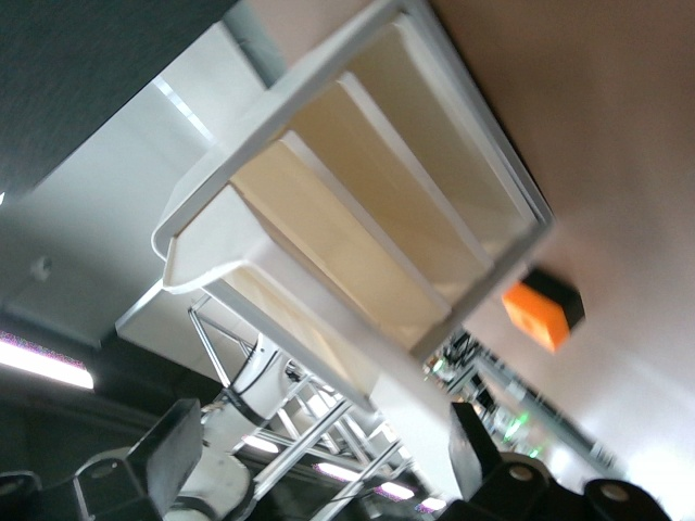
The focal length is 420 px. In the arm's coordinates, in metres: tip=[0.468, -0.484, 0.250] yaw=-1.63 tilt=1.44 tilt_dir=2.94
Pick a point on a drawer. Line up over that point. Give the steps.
Drawer: at (357, 227)
Where the gripper would land: right of the image
Gap right in the image ~ -0.075 m
Gap up in the image ~ -0.212 m
Image right, in the arm's axes = (cos(yaw), sin(yaw)) = (cos(-1.63), sin(-1.63)) = (-0.059, -0.998)
Image up, in the arm's axes = (-sin(yaw), cos(yaw)) = (0.998, -0.059)
Move = gap right * image right + gap up * image up = -0.075 * (-0.059, -0.998) + (-0.212) * (0.998, -0.059) = (-0.207, 0.087) m
New position = tip + move = (0.468, -0.484) + (-0.207, 0.087) = (0.261, -0.397) m
Distance to move = sqrt((-0.207)**2 + 0.087**2) = 0.225 m
Lined up before the move (within 0.02 m)? 0.225 >= 0.02, so no
